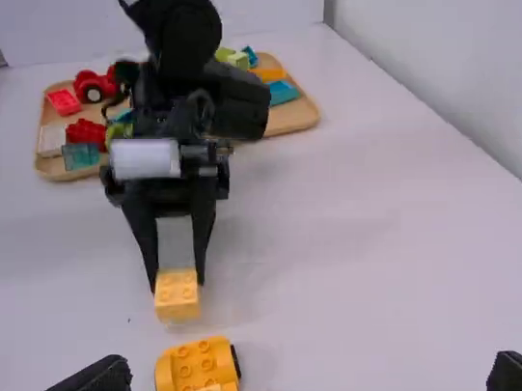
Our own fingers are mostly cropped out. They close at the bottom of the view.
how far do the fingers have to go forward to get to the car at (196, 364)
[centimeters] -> 14.2 centimeters
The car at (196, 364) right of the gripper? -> no
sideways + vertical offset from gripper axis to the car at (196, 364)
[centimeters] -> left: 8.6 centimeters, down: 13.7 centimeters
